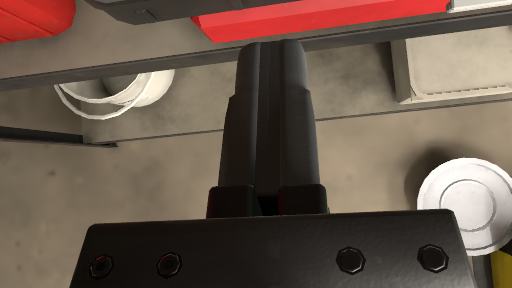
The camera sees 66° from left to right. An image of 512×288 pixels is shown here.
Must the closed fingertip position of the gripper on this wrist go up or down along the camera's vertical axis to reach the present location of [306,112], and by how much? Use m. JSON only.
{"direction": "down", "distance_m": 0.019}

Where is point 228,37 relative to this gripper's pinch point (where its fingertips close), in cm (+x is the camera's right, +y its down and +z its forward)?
(-2.8, -6.1, 19.5)

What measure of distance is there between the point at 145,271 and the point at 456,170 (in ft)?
3.579

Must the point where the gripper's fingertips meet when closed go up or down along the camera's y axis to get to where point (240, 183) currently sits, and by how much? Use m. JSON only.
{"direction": "down", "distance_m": 0.036}

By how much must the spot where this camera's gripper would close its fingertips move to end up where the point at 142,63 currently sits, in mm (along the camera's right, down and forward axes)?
(-109, -46, 227)

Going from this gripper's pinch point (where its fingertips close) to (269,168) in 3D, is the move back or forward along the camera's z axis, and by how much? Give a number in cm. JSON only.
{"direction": "back", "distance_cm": 3.6}

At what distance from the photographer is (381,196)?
1110mm

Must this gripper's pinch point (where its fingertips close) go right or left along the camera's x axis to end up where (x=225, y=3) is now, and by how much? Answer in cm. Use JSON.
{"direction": "left", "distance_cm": 2.7}

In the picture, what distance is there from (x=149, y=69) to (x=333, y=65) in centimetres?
70.5

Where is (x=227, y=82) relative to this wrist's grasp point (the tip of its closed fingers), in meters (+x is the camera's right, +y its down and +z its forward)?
(-0.081, -0.136, 0.912)

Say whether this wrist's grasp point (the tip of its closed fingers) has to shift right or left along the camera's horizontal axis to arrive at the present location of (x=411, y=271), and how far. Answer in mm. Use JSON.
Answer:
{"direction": "right", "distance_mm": 19}

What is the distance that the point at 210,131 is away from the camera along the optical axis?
1.044m

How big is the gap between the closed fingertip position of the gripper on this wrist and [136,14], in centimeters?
18.4

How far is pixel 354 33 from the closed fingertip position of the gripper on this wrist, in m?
0.222

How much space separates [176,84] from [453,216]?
3.407 feet

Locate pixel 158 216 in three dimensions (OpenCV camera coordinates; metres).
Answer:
(-0.300, 0.223, 1.203)

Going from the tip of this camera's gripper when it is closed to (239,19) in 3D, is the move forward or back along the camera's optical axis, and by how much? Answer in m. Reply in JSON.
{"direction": "forward", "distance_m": 0.162}

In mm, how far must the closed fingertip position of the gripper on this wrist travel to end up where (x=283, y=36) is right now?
217

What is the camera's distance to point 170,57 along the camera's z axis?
1.140ft

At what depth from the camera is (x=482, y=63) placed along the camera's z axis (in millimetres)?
730
